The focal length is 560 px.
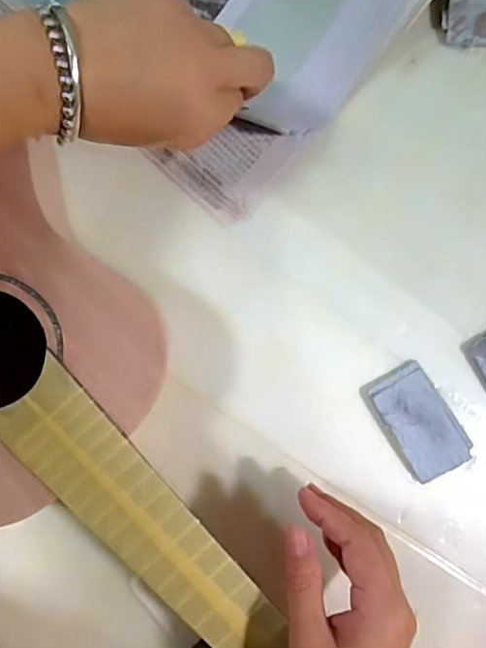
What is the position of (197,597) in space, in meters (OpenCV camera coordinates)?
(-0.024, 0.145, 0.298)

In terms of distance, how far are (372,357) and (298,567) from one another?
0.143 metres

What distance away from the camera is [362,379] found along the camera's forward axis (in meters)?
0.372

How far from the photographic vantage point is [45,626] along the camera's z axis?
35.1cm

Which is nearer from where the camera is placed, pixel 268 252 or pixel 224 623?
pixel 224 623

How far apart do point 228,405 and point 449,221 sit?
7.60 inches

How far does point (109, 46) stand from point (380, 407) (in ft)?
0.849

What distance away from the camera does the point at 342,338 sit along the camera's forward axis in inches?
14.58

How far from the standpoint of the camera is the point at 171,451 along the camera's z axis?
357 mm

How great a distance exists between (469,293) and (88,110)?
265mm

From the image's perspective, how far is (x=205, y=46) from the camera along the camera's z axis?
10.55 inches

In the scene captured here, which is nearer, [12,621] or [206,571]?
[206,571]

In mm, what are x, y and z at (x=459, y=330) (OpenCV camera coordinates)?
(147, 5, 378)

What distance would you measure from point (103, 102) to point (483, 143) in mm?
262

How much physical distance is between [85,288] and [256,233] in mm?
120

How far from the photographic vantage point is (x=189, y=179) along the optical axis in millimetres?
355

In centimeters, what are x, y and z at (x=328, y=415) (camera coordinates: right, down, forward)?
(5.7, 6.0, 36.9)

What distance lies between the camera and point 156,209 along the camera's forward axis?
351 mm

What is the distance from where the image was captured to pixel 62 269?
0.286 meters

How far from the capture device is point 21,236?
0.922 feet

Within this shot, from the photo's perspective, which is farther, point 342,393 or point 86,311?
point 342,393
